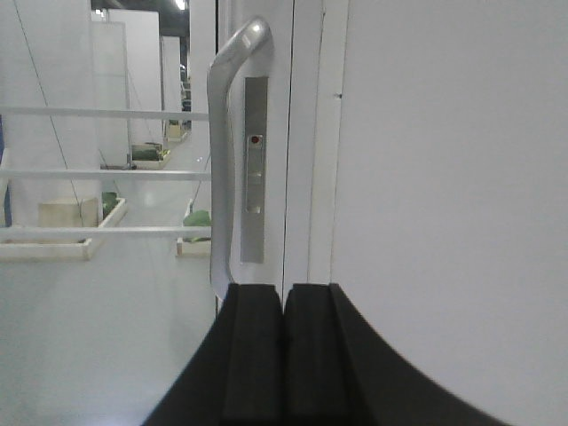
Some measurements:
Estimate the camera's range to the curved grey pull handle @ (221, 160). 18.2 inches.
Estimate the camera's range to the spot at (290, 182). 20.2 inches.
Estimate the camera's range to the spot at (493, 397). 25.2 inches.
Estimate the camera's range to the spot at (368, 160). 21.0 inches.
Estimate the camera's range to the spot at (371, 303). 22.9 inches.
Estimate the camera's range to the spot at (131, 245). 22.1 inches.
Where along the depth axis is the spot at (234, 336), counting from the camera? 3.6 inches.
